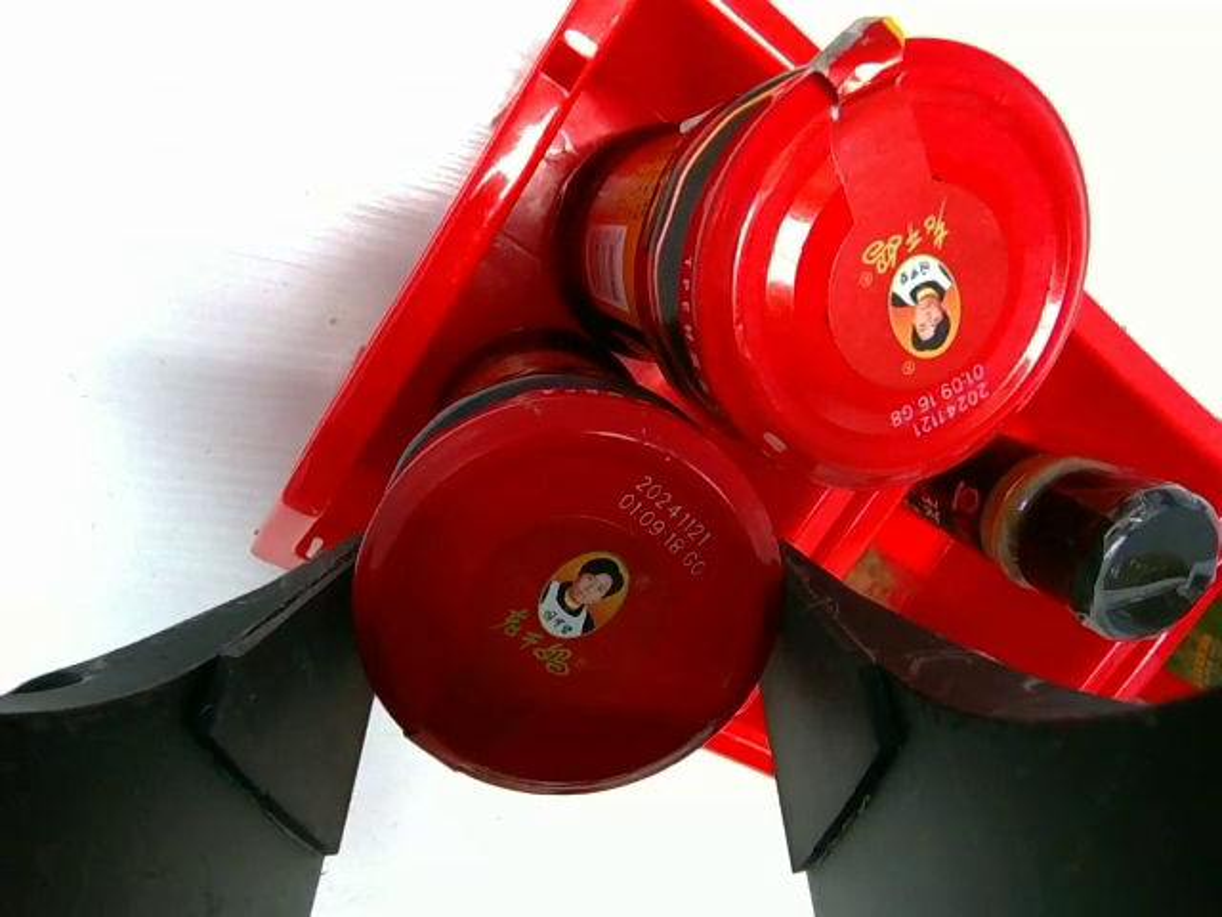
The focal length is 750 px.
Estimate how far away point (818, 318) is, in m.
0.106
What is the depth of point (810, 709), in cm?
10.5
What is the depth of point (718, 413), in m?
0.115
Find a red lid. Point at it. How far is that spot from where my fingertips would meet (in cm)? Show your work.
Where the fingertips would meet: at (569, 550), depth ≈ 14.9 cm
Red lid: at (566, 497), depth ≈ 10.8 cm
Forward = object depth - fingertip depth = 10.8 - 14.9 = -4.1 cm
Right of the fingertips ≈ 0.1 cm
Down from the fingertips ≈ -1.2 cm
Straight-line distance = √(forward² + right² + down²) = √((-4.1)² + 0.1² + (-1.2)²) = 4.3 cm
